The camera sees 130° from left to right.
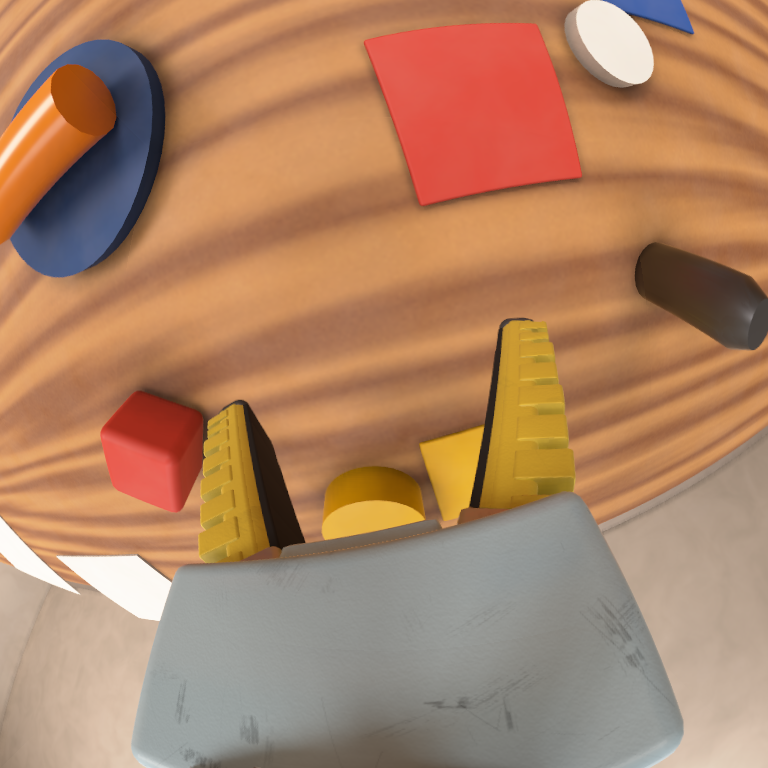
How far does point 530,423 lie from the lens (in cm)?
7.5

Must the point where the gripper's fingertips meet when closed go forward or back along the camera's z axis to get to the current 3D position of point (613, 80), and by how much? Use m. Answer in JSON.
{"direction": "back", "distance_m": 0.034}

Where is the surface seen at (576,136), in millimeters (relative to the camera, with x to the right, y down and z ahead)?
(110, -141, 136)

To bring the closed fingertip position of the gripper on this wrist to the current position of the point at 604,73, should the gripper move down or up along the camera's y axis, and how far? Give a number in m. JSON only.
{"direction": "up", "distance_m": 0.178}

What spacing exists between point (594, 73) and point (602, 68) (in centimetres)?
1.0

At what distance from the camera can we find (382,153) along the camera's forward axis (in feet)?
0.473

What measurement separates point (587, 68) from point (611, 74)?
0.016m

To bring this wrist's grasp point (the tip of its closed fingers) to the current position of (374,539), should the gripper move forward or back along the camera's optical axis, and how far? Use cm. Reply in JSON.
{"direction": "back", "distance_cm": 8.4}

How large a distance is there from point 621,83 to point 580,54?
0.098 feet

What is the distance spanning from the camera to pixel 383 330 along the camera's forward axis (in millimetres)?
195

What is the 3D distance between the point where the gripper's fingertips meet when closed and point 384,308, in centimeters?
6.5

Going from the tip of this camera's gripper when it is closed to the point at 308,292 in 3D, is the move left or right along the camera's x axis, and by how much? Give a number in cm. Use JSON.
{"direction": "left", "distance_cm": 3.8}

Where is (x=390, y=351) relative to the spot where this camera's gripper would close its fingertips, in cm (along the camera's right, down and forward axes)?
(0.7, -2.1, 6.2)

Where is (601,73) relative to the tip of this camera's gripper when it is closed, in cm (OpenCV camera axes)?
(12.8, -18.0, -3.4)

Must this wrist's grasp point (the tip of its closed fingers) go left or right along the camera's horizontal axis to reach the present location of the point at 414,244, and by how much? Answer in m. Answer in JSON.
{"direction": "right", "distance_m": 0.020}

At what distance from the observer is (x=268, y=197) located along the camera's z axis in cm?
15.2

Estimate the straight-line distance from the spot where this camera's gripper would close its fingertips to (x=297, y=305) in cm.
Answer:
7.8

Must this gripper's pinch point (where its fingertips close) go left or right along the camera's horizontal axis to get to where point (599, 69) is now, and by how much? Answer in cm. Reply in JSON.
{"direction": "right", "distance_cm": 12.5}

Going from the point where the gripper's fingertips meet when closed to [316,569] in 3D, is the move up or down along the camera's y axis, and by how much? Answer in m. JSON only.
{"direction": "down", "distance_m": 0.027}

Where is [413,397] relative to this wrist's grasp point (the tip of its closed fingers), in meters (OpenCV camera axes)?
(0.023, 0.007, 0.079)
